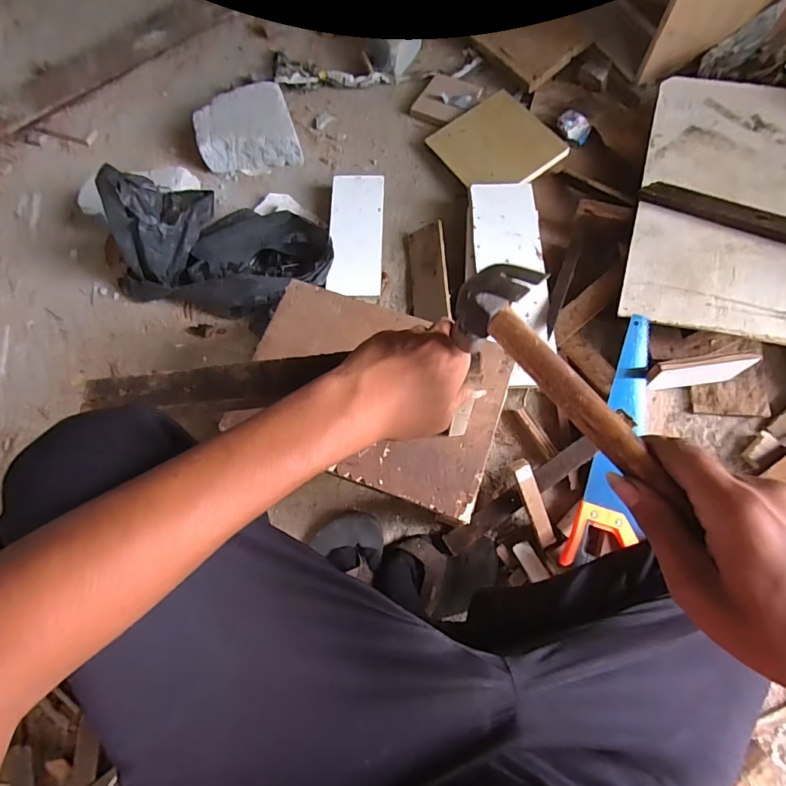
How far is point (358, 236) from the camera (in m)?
0.84
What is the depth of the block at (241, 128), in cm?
95.6
